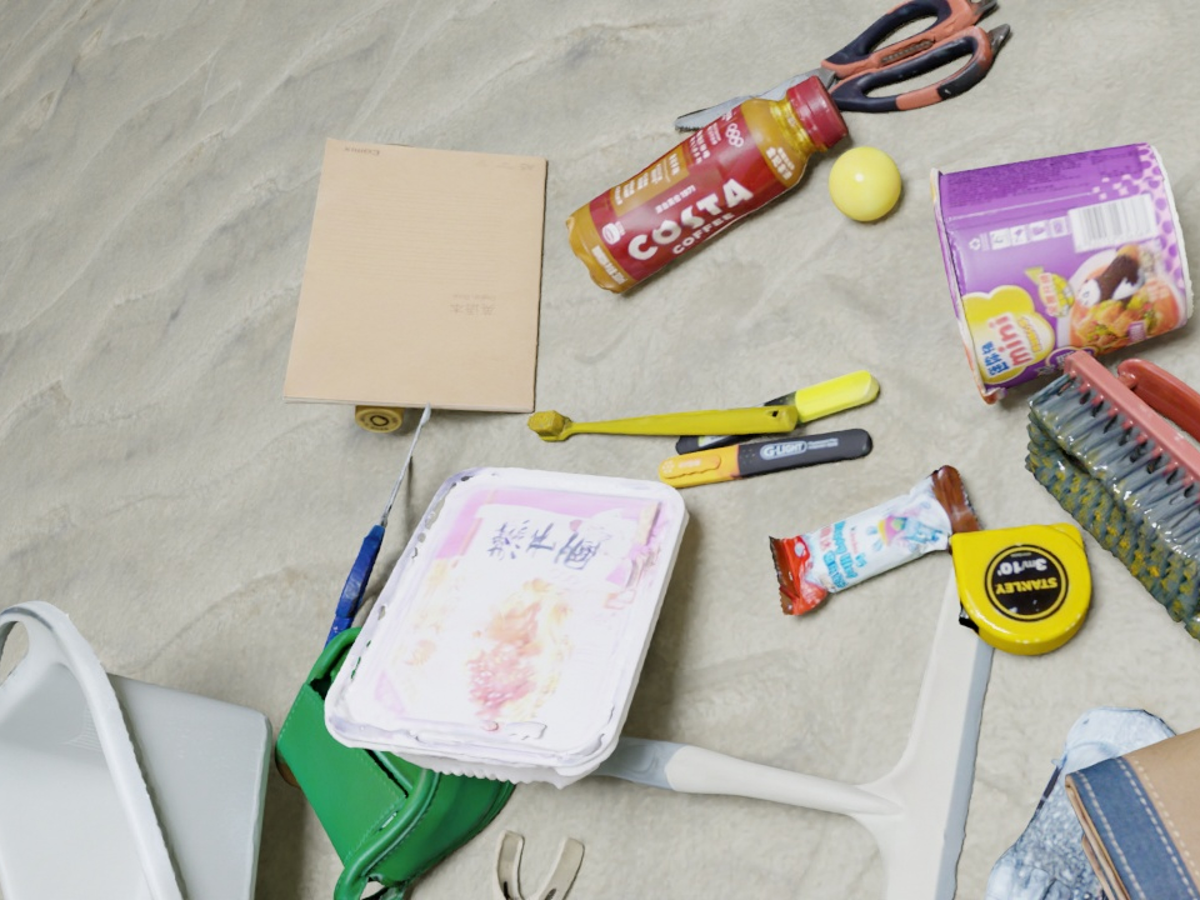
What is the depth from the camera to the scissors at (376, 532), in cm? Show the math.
Opposite edges: (424, 408), (342, 631)
True size parallel to the image plane ~ 14.2 cm
Apparent size = sqrt((424 - 342)**2 + (631 - 408)**2) = 238 px
Focal length ~ 1150 px
Distance = focal length * true size / apparent size = 1150 * 14.2 / 238 = 68.6 cm
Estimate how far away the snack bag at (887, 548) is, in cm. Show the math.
Opposite edges: (778, 581), (970, 501)
True size parallel to the image plane ~ 10.0 cm
Apparent size = sqrt((970 - 778)**2 + (581 - 501)**2) = 208 px
Distance = focal length * true size / apparent size = 1150 * 10.0 / 208 = 55.3 cm
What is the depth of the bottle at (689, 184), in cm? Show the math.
Opposite edges: (582, 263), (834, 101)
True size parallel to the image plane ~ 17.9 cm
Apparent size = sqrt((834 - 582)**2 + (263 - 101)**2) = 300 px
Distance = focal length * true size / apparent size = 1150 * 17.9 / 300 = 68.6 cm
